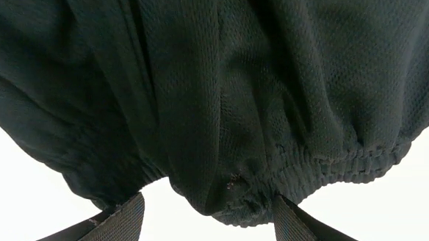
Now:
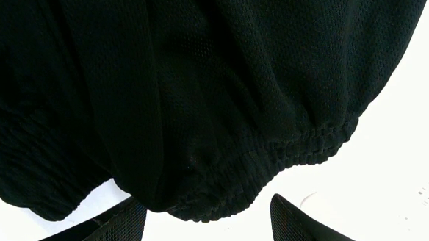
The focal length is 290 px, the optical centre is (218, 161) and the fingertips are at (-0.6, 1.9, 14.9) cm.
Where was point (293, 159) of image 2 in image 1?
[337, 176]
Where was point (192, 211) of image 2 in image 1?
[234, 217]
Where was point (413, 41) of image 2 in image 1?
out of view
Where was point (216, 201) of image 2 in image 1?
[257, 209]
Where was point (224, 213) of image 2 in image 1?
[263, 220]
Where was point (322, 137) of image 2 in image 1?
[369, 158]
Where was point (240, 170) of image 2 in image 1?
[283, 181]
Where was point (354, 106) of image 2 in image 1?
[407, 130]
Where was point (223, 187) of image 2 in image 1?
[265, 196]
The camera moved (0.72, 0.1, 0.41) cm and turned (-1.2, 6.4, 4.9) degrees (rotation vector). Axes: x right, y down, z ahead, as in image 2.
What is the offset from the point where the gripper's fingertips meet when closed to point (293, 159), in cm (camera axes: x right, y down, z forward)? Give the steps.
Same point in image 1: (337, 176)
Lens distortion: small, but the parallax is too slight for a reliable depth
Depth ≈ 14.3 cm
Right of the camera = (x - centre x) × depth / focal length = (293 - 218) × 14.3 / 290 = 3.7 cm
Down from the camera = (y - centre y) × depth / focal length = (159 - 161) × 14.3 / 290 = -0.1 cm
From the fingertips = (right, down, depth) - fingertips = (3.7, -0.1, 14.3) - (-0.6, 1.9, 14.9) = (4.3, -2.0, -0.6) cm
Between the fingers? maybe
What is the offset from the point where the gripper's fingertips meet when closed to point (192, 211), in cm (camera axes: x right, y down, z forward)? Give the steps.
Same point in image 1: (234, 217)
Lens distortion: small, but the parallax is too slight for a reliable depth
Depth ≈ 13.1 cm
Right of the camera = (x - centre x) × depth / focal length = (192 - 218) × 13.1 / 290 = -1.2 cm
Down from the camera = (y - centre y) × depth / focal length = (211 - 161) × 13.1 / 290 = 2.3 cm
From the fingertips = (right, down, depth) - fingertips = (-1.2, 2.3, 13.1) - (-0.6, 1.9, 14.9) = (-0.6, 0.4, -1.8) cm
Between the fingers? maybe
